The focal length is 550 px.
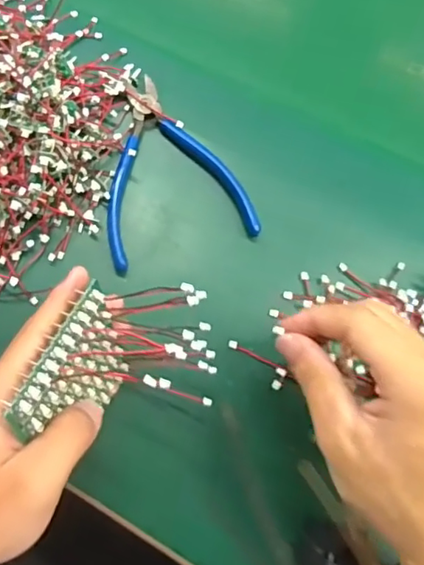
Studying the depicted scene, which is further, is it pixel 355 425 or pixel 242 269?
pixel 242 269

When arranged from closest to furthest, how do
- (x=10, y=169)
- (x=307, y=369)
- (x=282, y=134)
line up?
(x=307, y=369) → (x=10, y=169) → (x=282, y=134)

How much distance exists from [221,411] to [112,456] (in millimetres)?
73

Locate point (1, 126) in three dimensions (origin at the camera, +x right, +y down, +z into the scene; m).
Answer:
(-0.139, -0.103, 0.332)

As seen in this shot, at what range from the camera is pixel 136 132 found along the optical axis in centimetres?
39.1

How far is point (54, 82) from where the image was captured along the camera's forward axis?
35.5 cm

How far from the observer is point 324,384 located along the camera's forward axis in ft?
0.97

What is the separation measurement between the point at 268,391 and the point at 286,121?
22.8cm

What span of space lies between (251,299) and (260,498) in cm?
11.7

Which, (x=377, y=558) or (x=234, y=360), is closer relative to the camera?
(x=377, y=558)

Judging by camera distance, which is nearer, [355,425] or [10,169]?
[355,425]

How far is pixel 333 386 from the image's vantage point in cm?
29.4

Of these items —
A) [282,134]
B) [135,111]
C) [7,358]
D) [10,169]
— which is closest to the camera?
[7,358]

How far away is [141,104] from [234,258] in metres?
0.13

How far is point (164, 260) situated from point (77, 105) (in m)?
0.13

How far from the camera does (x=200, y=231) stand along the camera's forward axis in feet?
1.29

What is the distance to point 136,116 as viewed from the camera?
389mm

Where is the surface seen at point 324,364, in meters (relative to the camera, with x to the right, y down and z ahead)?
(0.052, 0.037, 0.299)

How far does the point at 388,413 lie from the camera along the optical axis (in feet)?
0.92

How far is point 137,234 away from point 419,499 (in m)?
0.21

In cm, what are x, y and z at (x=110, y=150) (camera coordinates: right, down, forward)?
(-7.5, -9.9, 38.9)

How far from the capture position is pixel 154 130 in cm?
40.0

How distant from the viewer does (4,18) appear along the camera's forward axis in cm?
36.2
